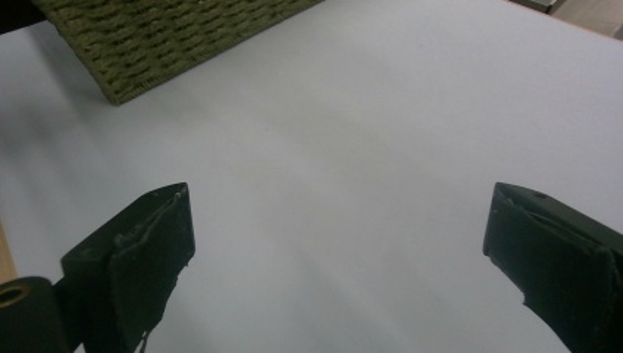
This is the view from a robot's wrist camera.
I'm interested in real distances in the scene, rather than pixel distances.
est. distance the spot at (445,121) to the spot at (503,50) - 0.116 m
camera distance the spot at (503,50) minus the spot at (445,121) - 0.046 m
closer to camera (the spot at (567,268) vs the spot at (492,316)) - The spot at (567,268)
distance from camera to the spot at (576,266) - 0.063 m
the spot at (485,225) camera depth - 0.206 m
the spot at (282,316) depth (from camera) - 0.182 m
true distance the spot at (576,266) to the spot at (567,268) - 0.002 m
